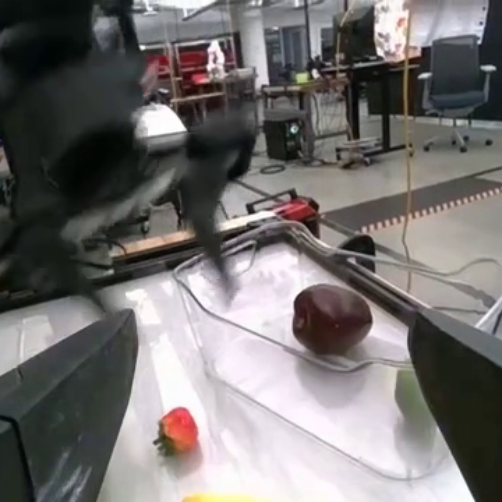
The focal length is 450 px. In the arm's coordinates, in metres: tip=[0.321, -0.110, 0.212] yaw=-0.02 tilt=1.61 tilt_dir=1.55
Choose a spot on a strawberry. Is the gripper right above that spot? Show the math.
Strawberry: pixel (177, 428)
Spot straight below the gripper: below the image
Error right in the image ~ -0.074 m
Error up in the image ~ 0.191 m
Image right, in the arm's axes = (cos(yaw), sin(yaw)) = (cos(-0.02), sin(-0.02)) = (1.000, -0.020)
Image up, in the arm's axes = (-sin(yaw), cos(yaw)) = (0.020, 1.000)
Move = error right * image right + error up * image up = -0.074 * (1.000, -0.020) + 0.191 * (0.020, 1.000) = (-0.070, 0.192) m
Target = tip + move = (0.321, -0.110) + (-0.070, 0.192) = (0.251, 0.082) m
Distance to move = sqrt((-0.070)**2 + 0.192**2) = 0.204 m
Lined up (within 0.02 m)? 0.204 >= 0.02, so no
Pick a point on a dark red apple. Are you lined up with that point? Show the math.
Dark red apple: pixel (335, 320)
Spot straight below the gripper: below the image
Error right in the image ~ 0.067 m
Error up in the image ~ 0.271 m
Image right, in the arm's axes = (cos(yaw), sin(yaw)) = (cos(-0.02), sin(-0.02)) = (1.000, -0.020)
Image up, in the arm's axes = (-sin(yaw), cos(yaw)) = (0.020, 1.000)
Move = error right * image right + error up * image up = 0.067 * (1.000, -0.020) + 0.271 * (0.020, 1.000) = (0.072, 0.270) m
Target = tip + move = (0.321, -0.110) + (0.072, 0.270) = (0.393, 0.160) m
Distance to move = sqrt(0.072**2 + 0.270**2) = 0.279 m
Lined up (within 0.02 m)? 0.279 >= 0.02, so no
